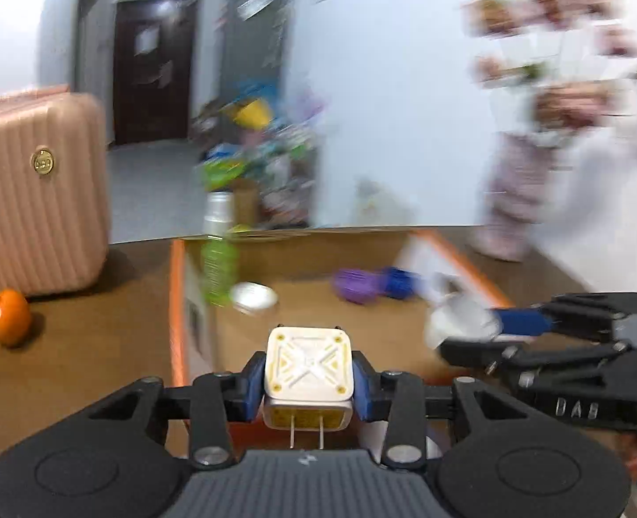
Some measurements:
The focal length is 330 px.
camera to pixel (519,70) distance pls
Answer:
14.4 in
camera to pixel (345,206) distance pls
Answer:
67.4 in
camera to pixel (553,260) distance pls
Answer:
25.3 in
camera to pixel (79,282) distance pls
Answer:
12.6 in
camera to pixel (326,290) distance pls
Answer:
16.5 in
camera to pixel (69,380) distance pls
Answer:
9.2 in
